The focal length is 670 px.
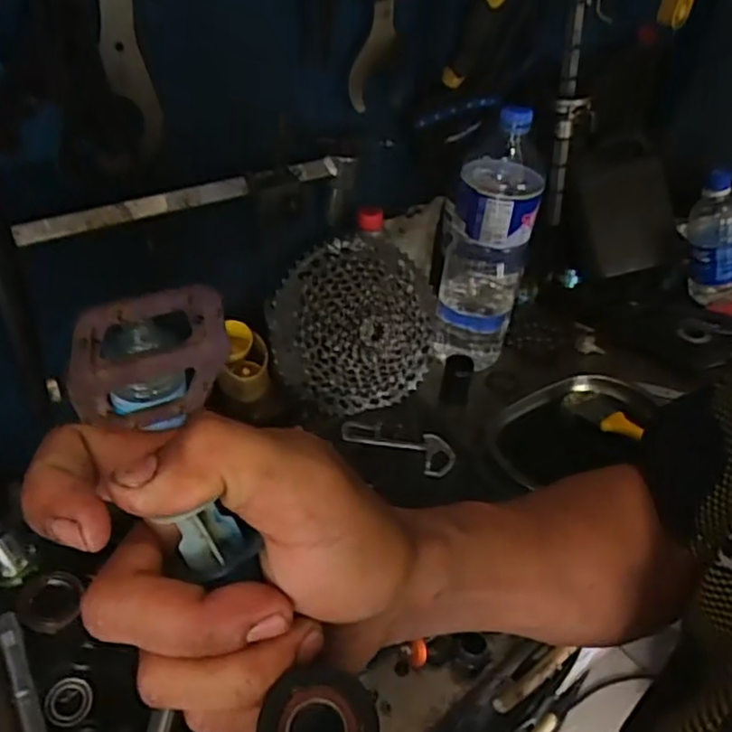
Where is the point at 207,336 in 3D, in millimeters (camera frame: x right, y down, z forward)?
(-100, -19, 422)

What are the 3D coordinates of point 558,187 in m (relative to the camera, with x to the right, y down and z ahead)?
(0.253, -0.236, 0.880)

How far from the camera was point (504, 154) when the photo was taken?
0.729m

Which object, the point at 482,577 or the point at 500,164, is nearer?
the point at 482,577

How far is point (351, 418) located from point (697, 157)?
0.663 metres

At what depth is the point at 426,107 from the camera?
722mm

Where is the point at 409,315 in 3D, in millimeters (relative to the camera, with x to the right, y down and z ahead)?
(50, -57, 753)

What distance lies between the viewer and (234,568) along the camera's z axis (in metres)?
0.198

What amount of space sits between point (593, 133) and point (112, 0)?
1.990 ft

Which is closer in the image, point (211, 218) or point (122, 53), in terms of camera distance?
point (122, 53)

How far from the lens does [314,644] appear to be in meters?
0.209

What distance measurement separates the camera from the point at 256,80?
2.638ft

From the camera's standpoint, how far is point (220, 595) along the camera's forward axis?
194 mm

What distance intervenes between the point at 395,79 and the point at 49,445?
627mm

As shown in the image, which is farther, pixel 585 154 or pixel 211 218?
pixel 585 154

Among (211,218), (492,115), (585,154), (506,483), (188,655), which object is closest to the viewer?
(188,655)

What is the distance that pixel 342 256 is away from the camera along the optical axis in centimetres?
72.7

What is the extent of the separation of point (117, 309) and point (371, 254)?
1.344ft

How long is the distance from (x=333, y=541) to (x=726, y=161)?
1.027 metres

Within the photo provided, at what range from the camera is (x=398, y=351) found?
74.7 cm

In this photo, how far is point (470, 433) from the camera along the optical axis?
2.461 ft

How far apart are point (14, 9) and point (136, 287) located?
0.251 meters

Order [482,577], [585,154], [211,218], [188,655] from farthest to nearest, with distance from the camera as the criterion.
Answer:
[585,154]
[211,218]
[482,577]
[188,655]
